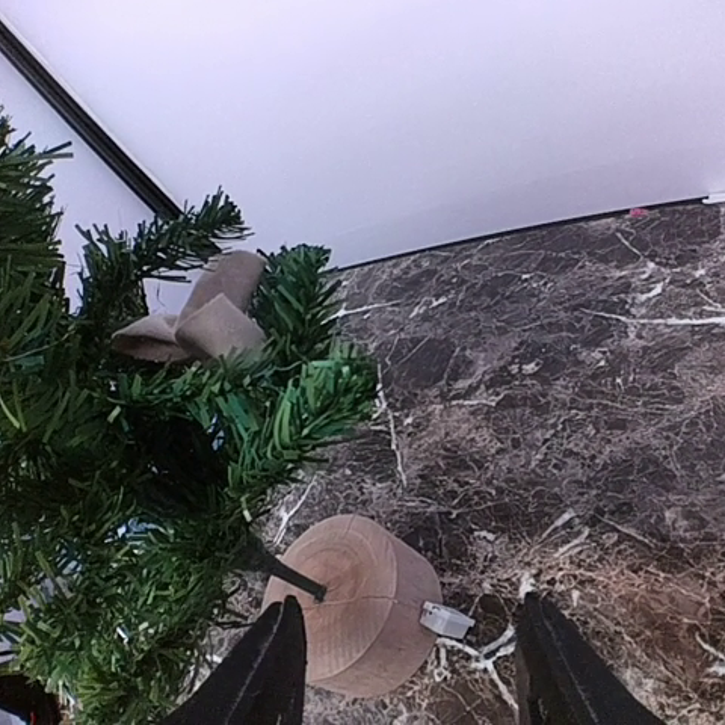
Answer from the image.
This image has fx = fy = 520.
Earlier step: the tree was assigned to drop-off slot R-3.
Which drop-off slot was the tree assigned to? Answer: Slot R-3
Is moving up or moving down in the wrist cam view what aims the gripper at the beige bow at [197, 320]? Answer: In the picture, up.
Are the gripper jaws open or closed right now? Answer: The jaws are open, with a wide gap between them.
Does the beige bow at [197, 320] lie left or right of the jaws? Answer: Going by the photo, left.
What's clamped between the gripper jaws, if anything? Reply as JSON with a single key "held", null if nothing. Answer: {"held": null}
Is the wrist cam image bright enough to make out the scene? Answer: Yes, well lit
